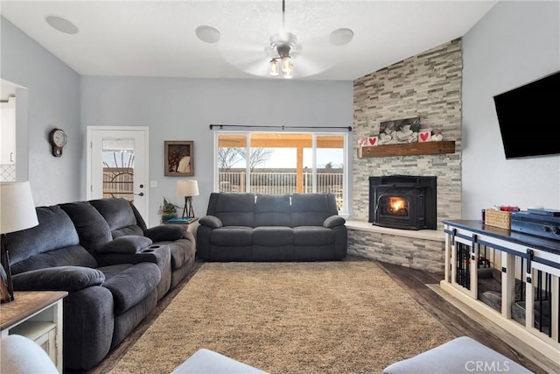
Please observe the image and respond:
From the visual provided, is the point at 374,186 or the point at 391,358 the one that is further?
the point at 374,186

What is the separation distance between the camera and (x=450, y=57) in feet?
13.4

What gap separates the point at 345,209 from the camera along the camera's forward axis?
5.25 meters

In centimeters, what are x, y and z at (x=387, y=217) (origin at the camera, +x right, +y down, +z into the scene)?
(170, 49, 449)

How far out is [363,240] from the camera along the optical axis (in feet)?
14.7

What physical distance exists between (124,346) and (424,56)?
5080 millimetres

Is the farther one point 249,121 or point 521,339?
point 249,121

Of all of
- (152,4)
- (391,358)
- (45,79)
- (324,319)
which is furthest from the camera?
(45,79)

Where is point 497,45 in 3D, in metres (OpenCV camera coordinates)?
(2.53, -1.64, 3.29)

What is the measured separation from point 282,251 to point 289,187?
1.56 meters

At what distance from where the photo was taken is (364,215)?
494 centimetres

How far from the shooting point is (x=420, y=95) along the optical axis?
4.36 meters

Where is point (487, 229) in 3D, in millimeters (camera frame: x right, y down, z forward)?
(1886, 389, 2568)

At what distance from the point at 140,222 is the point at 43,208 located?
1.33 meters

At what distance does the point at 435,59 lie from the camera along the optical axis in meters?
4.21

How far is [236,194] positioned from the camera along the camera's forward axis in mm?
4852

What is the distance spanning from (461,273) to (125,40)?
16.9 ft

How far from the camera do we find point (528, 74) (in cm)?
285

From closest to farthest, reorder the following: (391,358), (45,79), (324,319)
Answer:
(391,358) → (324,319) → (45,79)

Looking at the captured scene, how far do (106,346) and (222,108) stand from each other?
4085mm

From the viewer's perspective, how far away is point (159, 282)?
263cm

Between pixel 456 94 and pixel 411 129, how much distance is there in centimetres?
73
